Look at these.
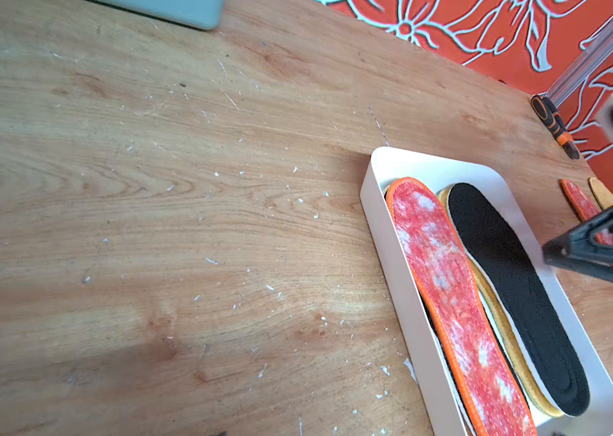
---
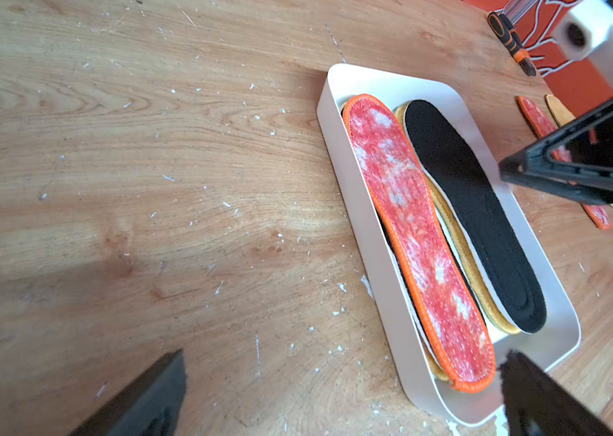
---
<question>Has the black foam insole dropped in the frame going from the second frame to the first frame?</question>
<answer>Yes</answer>
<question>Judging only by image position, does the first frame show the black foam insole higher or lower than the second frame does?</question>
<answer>Lower</answer>
